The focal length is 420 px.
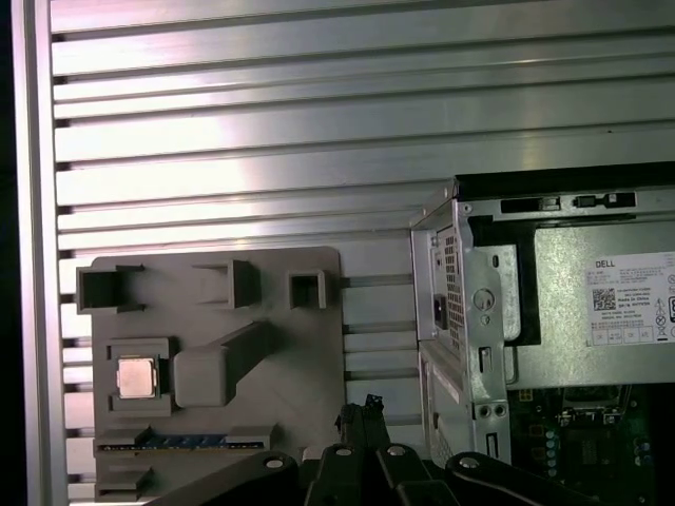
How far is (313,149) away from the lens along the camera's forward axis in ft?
1.204

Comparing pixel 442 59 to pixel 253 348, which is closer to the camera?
pixel 253 348

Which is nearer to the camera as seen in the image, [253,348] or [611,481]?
[253,348]

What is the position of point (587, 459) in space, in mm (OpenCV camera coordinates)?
(201, 160, 330)

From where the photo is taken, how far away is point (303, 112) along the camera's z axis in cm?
36.8

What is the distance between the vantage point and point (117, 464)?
0.359 m

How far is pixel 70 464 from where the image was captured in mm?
369

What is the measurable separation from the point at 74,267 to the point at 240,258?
0.510 ft

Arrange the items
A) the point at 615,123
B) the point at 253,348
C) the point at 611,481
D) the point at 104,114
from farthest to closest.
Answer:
1. the point at 104,114
2. the point at 615,123
3. the point at 611,481
4. the point at 253,348

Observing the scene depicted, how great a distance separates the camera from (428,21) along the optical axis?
1.192ft

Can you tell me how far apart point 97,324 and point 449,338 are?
300 millimetres

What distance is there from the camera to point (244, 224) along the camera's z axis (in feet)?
1.210

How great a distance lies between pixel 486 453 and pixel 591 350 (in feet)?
0.231

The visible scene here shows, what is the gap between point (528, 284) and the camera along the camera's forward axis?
187 millimetres

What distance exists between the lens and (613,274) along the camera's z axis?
196mm

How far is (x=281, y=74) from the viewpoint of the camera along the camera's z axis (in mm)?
370

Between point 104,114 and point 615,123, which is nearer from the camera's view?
point 615,123

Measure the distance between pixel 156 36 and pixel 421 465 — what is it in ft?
1.367

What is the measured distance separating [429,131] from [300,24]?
150mm

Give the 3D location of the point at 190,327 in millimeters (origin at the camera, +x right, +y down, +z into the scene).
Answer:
(-126, 59, 361)

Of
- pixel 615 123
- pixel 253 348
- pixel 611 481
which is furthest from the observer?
pixel 615 123

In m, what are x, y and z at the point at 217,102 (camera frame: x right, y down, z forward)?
(-0.106, -0.140, 0.373)

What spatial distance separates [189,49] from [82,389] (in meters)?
0.323
